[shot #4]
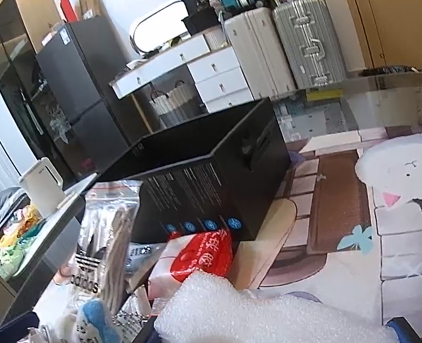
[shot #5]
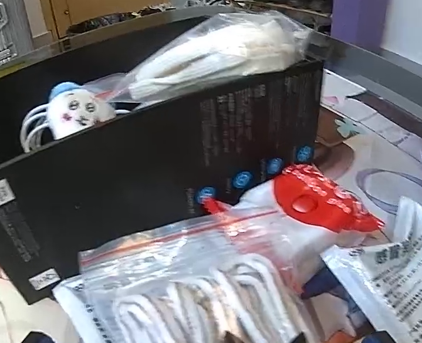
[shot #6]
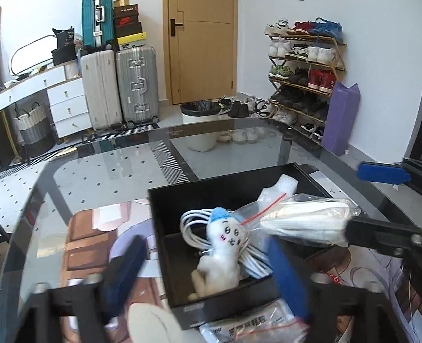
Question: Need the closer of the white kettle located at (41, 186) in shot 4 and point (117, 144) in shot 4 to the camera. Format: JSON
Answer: {"result": "white kettle located at (41, 186) in shot 4"}

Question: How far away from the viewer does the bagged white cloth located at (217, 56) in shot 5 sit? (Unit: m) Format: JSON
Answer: {"result_m": 0.15}

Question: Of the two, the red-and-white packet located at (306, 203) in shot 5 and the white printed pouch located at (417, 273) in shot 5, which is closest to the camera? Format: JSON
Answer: {"result": "white printed pouch"}

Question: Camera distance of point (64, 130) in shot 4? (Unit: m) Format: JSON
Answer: {"result_m": 2.62}

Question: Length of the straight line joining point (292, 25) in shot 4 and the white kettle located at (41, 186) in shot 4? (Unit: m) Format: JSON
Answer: {"result_m": 1.61}

